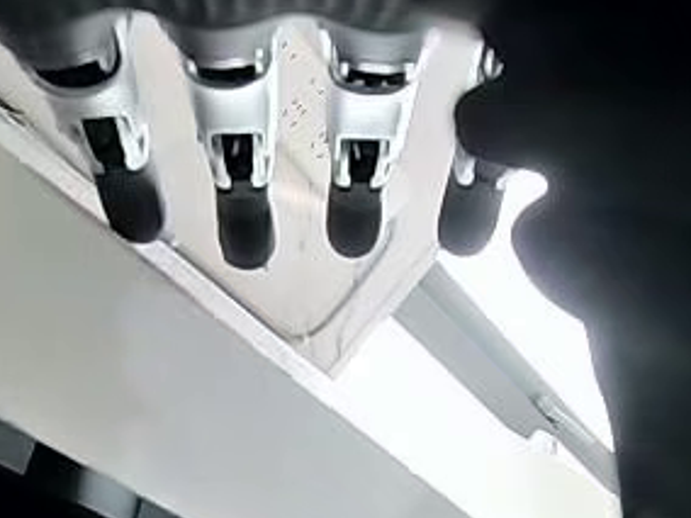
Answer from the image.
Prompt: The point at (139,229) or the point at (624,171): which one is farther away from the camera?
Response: point at (139,229)

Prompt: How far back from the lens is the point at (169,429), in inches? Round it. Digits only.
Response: 7

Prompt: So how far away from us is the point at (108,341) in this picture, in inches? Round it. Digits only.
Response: 7

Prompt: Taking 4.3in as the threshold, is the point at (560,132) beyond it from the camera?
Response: no

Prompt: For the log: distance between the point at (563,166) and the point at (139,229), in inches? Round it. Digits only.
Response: 4

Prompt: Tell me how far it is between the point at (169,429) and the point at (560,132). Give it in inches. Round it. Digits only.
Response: 6

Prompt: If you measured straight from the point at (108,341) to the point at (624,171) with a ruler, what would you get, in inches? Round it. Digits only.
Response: 5

